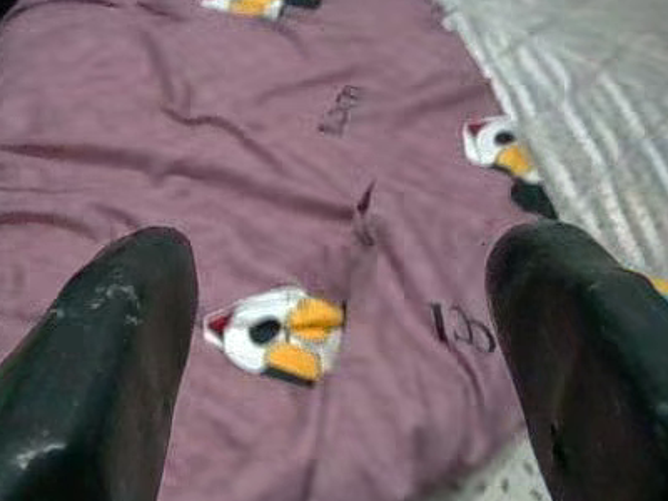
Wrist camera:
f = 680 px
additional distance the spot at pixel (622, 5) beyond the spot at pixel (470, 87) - 26.2 centimetres
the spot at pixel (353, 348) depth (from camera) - 37.2 centimetres
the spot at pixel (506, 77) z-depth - 75.6 centimetres
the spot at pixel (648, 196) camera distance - 65.1 centimetres
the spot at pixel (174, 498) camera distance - 33.6 centimetres
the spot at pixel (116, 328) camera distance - 6.8 centimetres
